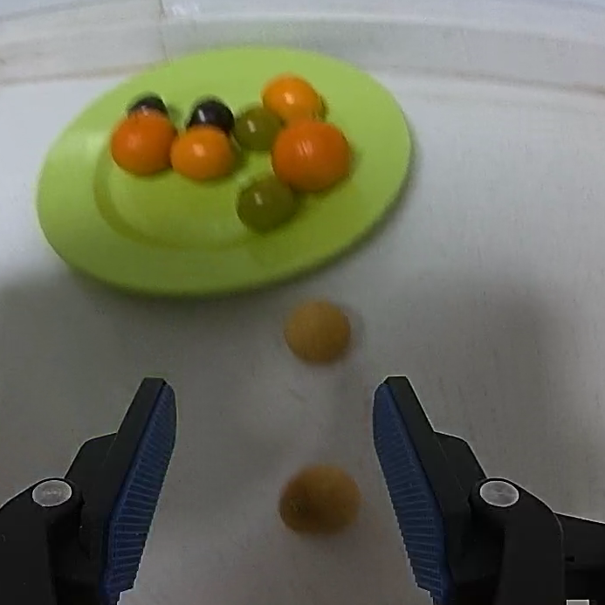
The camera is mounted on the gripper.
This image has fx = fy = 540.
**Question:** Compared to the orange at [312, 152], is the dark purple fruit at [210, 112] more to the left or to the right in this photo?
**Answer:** Left

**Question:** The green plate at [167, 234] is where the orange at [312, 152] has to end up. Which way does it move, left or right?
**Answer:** Left

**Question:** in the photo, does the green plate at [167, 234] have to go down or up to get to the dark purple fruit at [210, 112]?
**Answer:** Up

